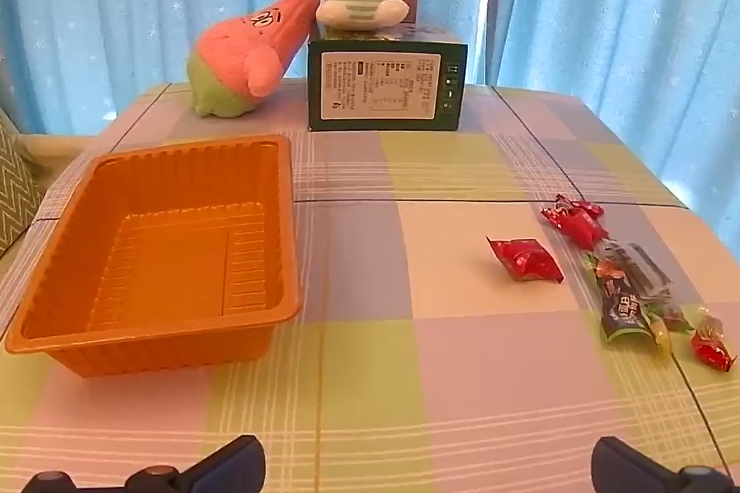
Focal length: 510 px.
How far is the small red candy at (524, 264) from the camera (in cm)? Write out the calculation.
True size ≈ 3.6 cm
Edges: (523, 279), (526, 239)
Size in pixels = √((526 − 523)² + (279 − 239)²) = 40 px
Distance = focal length × true size ÷ size in pixels = 510 × 3.6 ÷ 40 = 45.9 cm
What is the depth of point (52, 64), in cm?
93.1
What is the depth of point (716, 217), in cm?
101.3
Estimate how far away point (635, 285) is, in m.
0.448
